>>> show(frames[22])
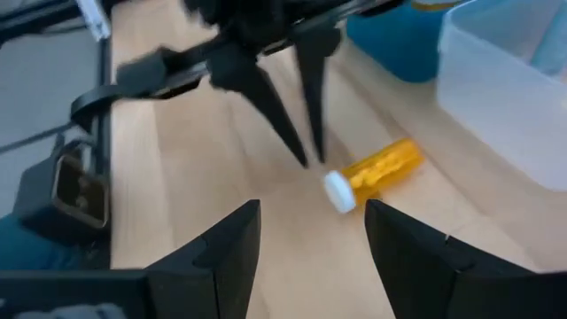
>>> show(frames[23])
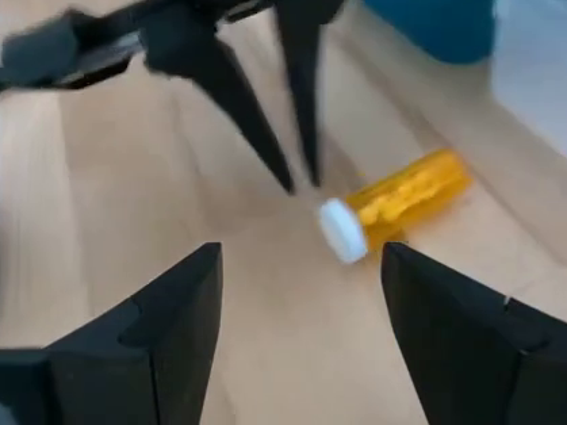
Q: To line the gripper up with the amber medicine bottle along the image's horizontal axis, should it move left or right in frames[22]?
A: Right.
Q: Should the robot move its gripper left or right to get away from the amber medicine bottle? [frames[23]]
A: Left.
